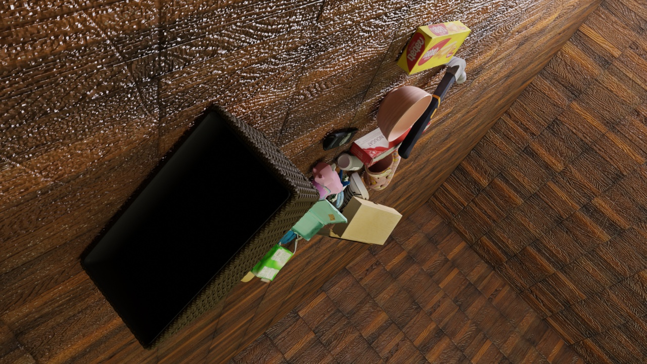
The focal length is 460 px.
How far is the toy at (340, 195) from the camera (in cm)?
136.9
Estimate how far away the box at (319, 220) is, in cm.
119.4
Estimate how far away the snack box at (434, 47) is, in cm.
101.4
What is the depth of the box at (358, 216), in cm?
148.5
